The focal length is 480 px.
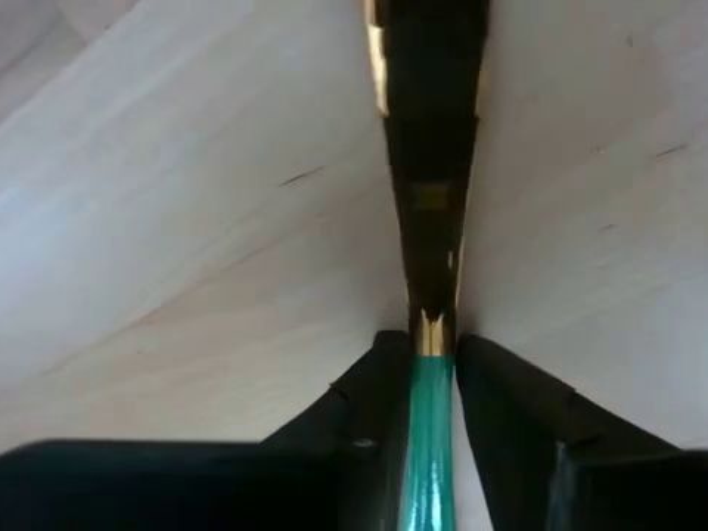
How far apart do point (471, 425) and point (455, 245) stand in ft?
0.119

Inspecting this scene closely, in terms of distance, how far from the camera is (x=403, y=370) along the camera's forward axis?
8.3 cm

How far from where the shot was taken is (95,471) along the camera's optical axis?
0.119 ft

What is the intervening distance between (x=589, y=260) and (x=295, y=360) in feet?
0.224

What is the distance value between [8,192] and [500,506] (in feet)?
0.371

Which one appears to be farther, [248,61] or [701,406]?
[701,406]

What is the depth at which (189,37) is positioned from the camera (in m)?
0.084

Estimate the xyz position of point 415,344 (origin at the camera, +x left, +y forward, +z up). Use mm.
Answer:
(-13, 99, -16)

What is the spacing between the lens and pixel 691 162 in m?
0.083

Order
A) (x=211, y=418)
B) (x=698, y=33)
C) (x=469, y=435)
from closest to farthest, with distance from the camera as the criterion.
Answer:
1. (x=698, y=33)
2. (x=469, y=435)
3. (x=211, y=418)

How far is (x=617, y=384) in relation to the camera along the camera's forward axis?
0.350 ft

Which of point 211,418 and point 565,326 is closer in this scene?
point 565,326

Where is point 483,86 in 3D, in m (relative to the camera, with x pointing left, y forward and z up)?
(-0.022, 0.079, 0.030)

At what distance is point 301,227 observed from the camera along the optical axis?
98 millimetres

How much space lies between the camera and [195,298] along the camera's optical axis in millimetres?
108

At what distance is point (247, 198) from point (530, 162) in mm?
55

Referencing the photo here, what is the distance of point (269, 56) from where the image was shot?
84mm

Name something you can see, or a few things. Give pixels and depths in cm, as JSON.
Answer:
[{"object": "knife", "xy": [428, 221], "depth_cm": 8.8}]
